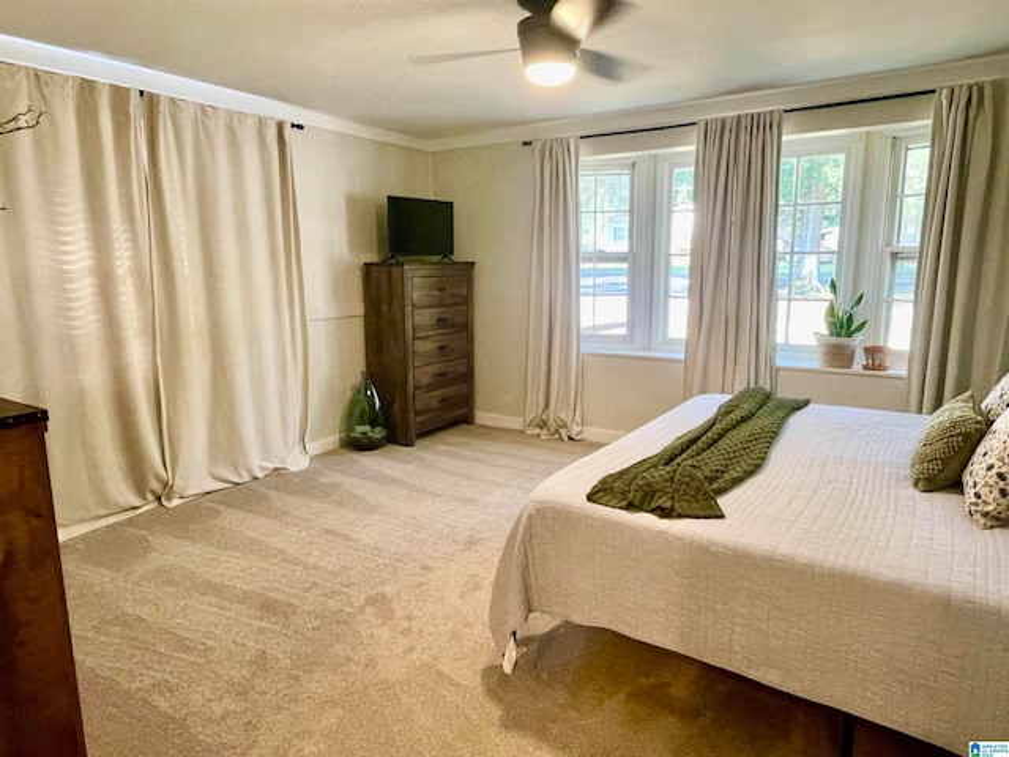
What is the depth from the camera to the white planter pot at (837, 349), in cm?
372.3
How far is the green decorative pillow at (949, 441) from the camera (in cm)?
184.0
